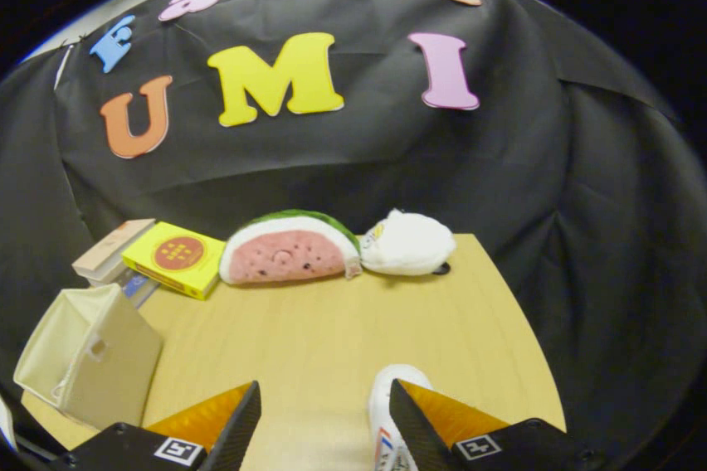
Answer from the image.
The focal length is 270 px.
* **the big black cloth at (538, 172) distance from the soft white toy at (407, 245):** 622 mm
